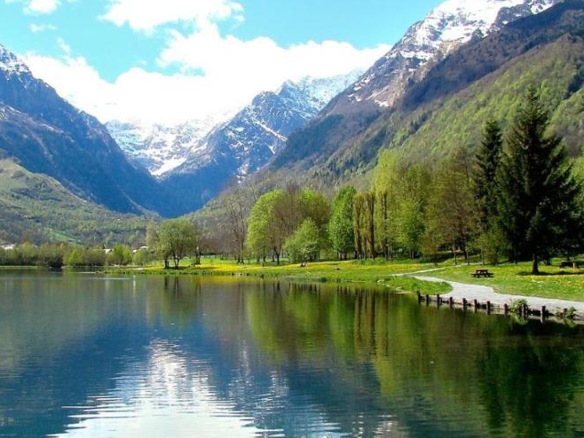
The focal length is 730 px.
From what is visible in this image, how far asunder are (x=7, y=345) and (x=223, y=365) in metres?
14.5

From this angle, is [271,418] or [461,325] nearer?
[271,418]

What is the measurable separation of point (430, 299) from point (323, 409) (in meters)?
46.9

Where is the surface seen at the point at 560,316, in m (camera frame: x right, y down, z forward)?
(17.87, 6.50, 51.80)

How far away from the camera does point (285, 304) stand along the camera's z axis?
2963 inches

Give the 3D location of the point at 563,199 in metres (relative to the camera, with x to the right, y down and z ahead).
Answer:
(28.77, -2.20, 82.05)

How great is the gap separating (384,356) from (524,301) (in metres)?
21.7

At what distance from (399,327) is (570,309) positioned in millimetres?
11060

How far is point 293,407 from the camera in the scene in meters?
26.8

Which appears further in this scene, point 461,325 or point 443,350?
point 461,325

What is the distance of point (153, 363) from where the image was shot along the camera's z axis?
37524 mm

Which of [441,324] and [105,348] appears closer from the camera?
[105,348]

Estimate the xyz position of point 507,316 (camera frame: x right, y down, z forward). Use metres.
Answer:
(15.63, 7.10, 56.14)

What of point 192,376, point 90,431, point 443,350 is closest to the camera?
point 90,431

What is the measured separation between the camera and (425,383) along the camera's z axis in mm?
31000

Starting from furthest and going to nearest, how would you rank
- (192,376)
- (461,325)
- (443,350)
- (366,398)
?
(461,325) → (443,350) → (192,376) → (366,398)

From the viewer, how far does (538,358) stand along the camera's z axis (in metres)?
36.4

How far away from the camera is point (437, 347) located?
136 feet

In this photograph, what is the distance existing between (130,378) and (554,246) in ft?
204

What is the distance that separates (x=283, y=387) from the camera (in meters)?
30.5

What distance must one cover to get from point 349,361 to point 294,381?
592 cm

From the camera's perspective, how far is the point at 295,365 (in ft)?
119

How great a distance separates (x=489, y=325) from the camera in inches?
2009
